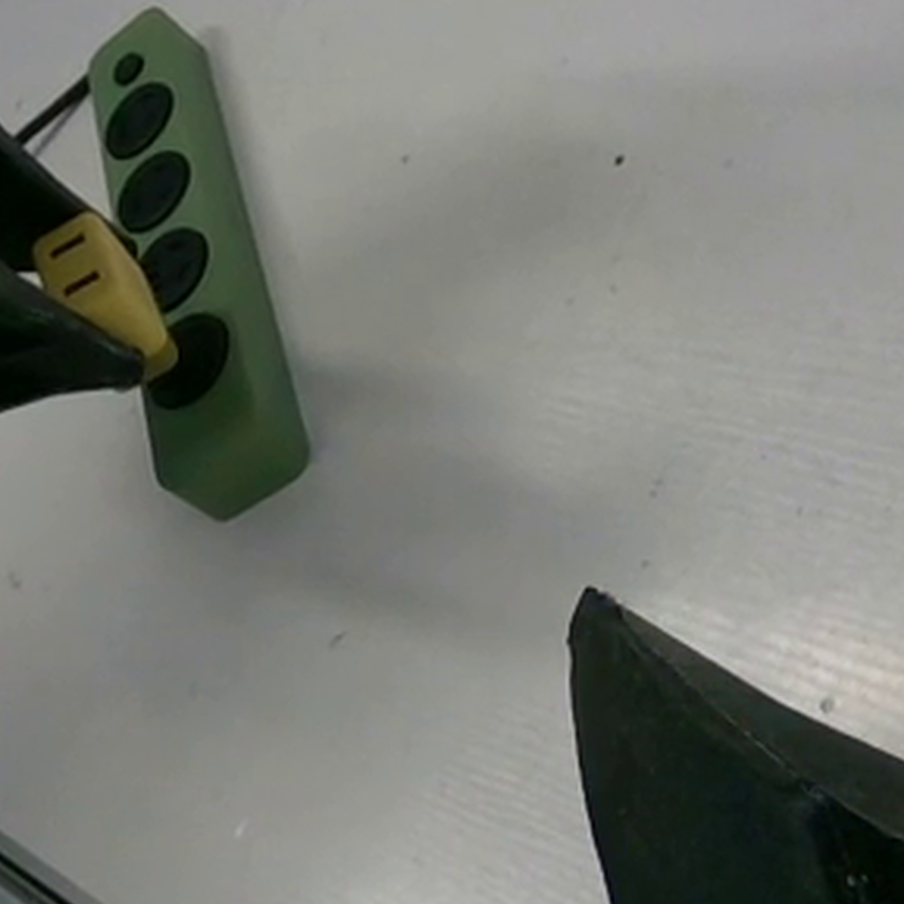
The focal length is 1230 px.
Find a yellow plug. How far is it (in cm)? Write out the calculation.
Position in the image: (82, 264)
Edge pixels: (57, 233), (166, 370)
Size in the image = √((166 − 57)² + (370 − 233)²) = 175 px
Physical size ≈ 5.6 cm
Depth = focal length × physical size ÷ size in the image = 1230 × 5.6 ÷ 175 = 39.4 cm
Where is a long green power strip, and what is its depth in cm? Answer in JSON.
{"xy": [229, 439], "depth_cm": 40.7}
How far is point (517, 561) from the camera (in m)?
0.356
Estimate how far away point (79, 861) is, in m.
0.417
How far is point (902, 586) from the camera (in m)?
0.289
